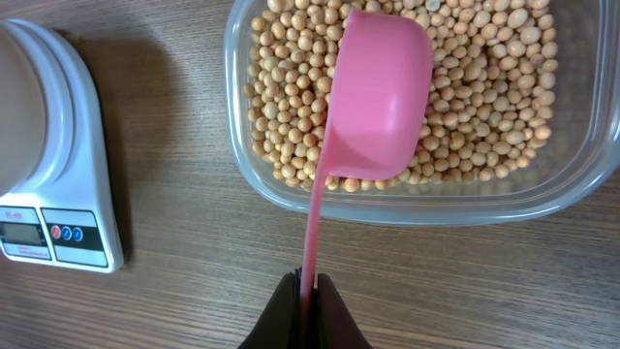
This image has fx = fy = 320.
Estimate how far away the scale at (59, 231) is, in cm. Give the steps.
Actual size ≈ 20.6 cm
Edge pixels: (61, 37), (61, 266)
Size in the image = 266 − 37 = 229 px
Depth = focal length × actual size / size in the image = 320 × 20.6 / 229 = 28.8 cm
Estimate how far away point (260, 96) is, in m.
0.156
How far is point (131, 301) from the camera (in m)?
0.296
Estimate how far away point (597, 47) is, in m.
0.115
